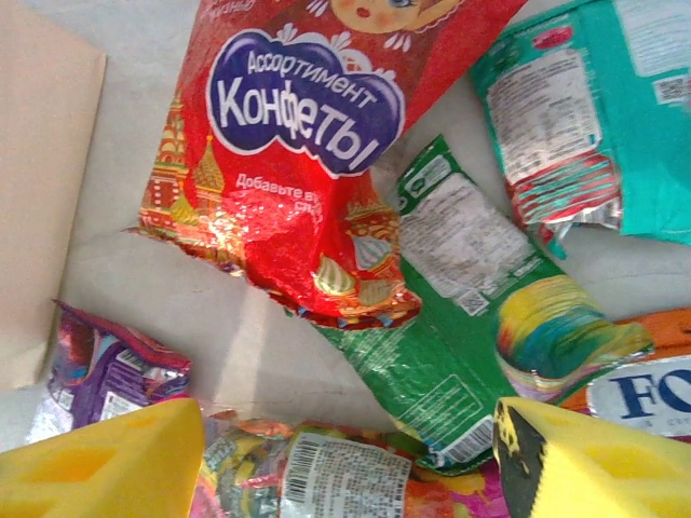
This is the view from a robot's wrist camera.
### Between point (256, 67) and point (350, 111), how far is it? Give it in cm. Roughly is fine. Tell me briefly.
Best guess: 6 centimeters.

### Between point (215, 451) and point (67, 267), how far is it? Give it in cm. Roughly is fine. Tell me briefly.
Best guess: 21 centimeters.

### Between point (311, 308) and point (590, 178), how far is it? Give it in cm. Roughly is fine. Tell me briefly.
Best guess: 15 centimeters.

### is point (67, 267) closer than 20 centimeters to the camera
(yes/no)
No.

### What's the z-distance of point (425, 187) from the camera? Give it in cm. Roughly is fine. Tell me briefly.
About 25 centimeters from the camera.

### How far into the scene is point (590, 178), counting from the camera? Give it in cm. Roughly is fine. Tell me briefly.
Maybe 19 centimeters.

